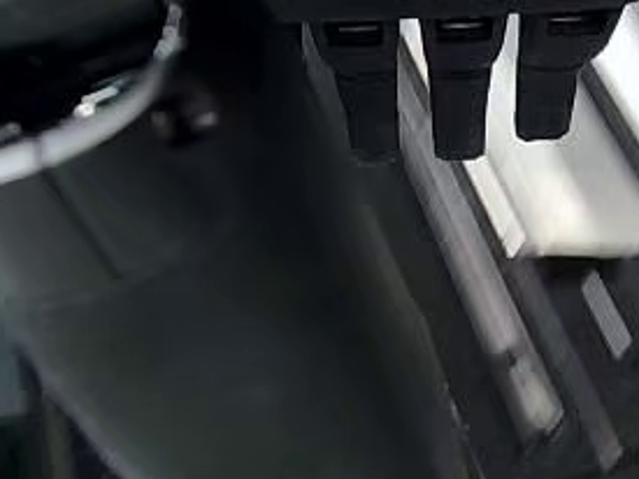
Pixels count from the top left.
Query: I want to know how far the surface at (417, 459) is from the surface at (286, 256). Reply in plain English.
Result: Taking depth into account, the surface at (417, 459) and the surface at (286, 256) are 3.4 cm apart.
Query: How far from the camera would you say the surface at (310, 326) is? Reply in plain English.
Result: The surface at (310, 326) is at a depth of 6.8 cm.
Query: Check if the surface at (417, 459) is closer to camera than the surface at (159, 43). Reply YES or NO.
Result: NO
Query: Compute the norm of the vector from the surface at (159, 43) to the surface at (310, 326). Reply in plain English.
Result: The distance from the surface at (159, 43) to the surface at (310, 326) is 2.8 cm.
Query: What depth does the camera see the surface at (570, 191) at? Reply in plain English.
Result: The surface at (570, 191) is at a depth of 44.6 cm.
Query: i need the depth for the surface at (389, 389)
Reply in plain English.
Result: The surface at (389, 389) appears at a camera distance of 7.8 cm.
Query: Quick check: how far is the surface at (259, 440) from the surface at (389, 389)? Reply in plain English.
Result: distance from the surface at (259, 440) to the surface at (389, 389) is roughly 1.5 cm
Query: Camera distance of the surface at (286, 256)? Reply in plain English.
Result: In camera coordinates, the surface at (286, 256) has a depth of 6.4 cm.
